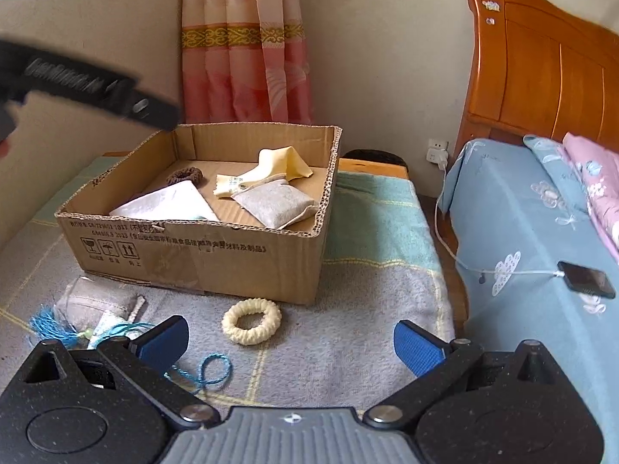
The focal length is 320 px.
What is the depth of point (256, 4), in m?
0.66
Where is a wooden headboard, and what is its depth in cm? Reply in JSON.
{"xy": [542, 96], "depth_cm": 78.7}
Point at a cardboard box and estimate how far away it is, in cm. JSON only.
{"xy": [232, 257], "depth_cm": 24.0}
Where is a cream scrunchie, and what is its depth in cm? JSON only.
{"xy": [271, 320], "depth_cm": 24.7}
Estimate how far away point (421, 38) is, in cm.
93.9
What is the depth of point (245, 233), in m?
0.22
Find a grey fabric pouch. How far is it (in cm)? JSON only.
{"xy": [277, 205], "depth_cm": 32.0}
